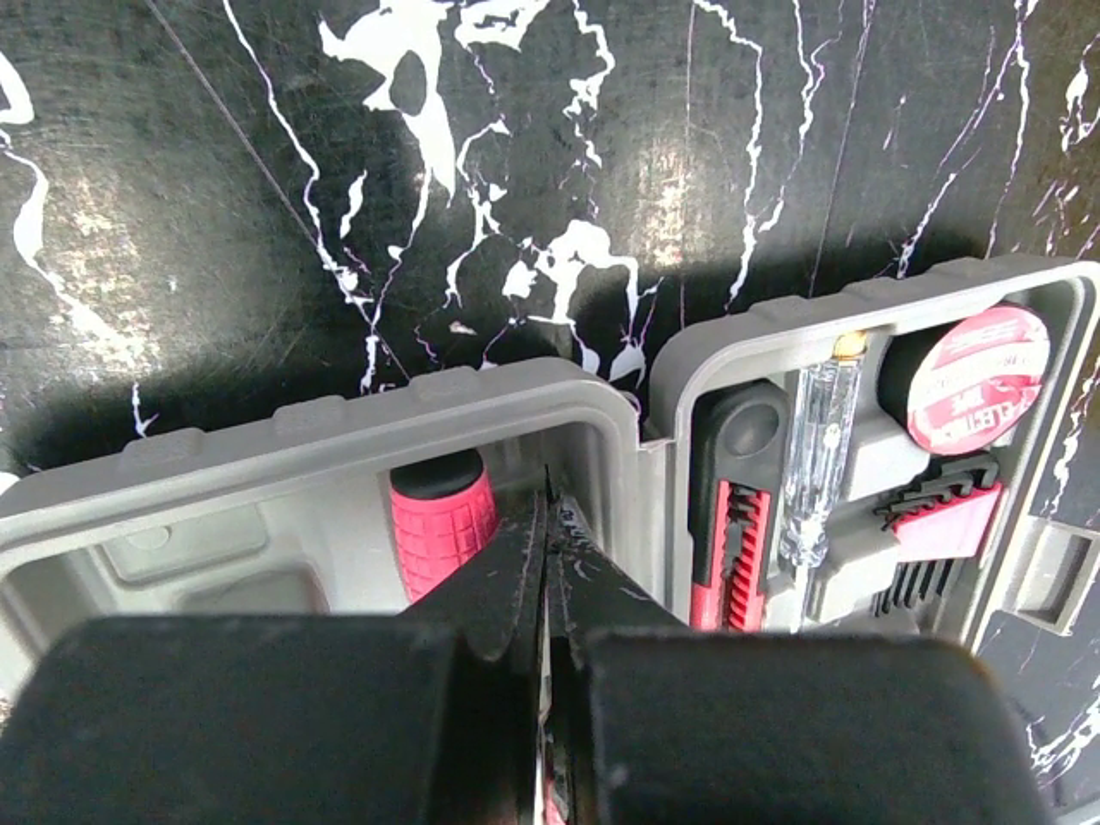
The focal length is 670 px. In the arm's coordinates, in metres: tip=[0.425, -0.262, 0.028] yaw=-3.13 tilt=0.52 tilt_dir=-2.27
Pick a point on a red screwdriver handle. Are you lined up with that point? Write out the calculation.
Red screwdriver handle: at (442, 519)
Going straight down, the gripper lands at: (523, 472)
Error right in the picture ≈ -0.025 m
Error up in the picture ≈ 0.007 m (measured parallel to the ground, though from here the point appears below the landing spot)
Picture right, in the arm's axes = (cos(yaw), sin(yaw)) = (cos(-3.13), sin(-3.13)) = (-1.000, -0.012)
Picture up, in the arm's axes = (-sin(yaw), cos(yaw)) = (0.012, -1.000)
Move = error right × picture right + error up × picture up = -0.025 × (-1.000, -0.012) + 0.007 × (0.012, -1.000) = (0.025, -0.007) m
Goal = tip + move = (0.425, -0.262) + (0.025, -0.007) = (0.450, -0.269) m
Length of the move = √(0.025² + (-0.007)²) = 0.026 m
Lined up (within 0.02 m)? 0.026 ≥ 0.02, so no
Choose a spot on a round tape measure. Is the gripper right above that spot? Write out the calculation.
Round tape measure: at (977, 378)
Going straight down, the gripper lands at: (523, 472)
Error right in the picture ≈ 0.113 m
Error up in the picture ≈ 0.019 m
Picture right, in the arm's axes = (cos(yaw), sin(yaw)) = (cos(-3.13), sin(-3.13)) = (-1.000, -0.012)
Picture up, in the arm's axes = (-sin(yaw), cos(yaw)) = (0.012, -1.000)
Move = error right × picture right + error up × picture up = 0.113 × (-1.000, -0.012) + 0.019 × (0.012, -1.000) = (-0.113, -0.020) m
Goal = tip + move = (0.425, -0.262) + (-0.113, -0.020) = (0.312, -0.282) m
Length of the move = √((-0.113)² + (-0.020)²) = 0.115 m
Lined up (within 0.02 m)? 0.115 ≥ 0.02, so no
